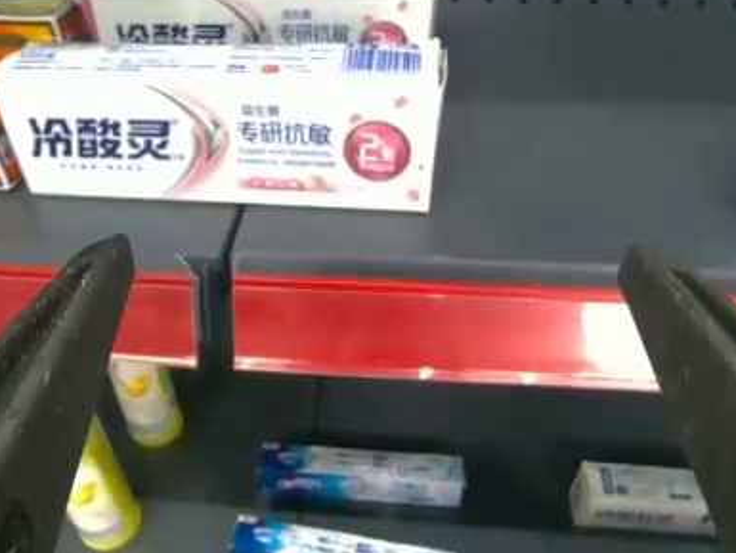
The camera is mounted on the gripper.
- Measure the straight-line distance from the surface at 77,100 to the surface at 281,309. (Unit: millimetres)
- 126 mm
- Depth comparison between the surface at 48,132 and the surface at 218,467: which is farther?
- the surface at 218,467
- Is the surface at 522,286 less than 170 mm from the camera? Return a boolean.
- false
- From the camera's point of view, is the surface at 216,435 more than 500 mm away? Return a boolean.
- true
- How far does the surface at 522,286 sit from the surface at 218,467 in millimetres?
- 497 mm
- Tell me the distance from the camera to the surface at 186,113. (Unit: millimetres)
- 266 mm
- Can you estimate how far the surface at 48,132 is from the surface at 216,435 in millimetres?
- 476 mm
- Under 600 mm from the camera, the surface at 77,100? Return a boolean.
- true
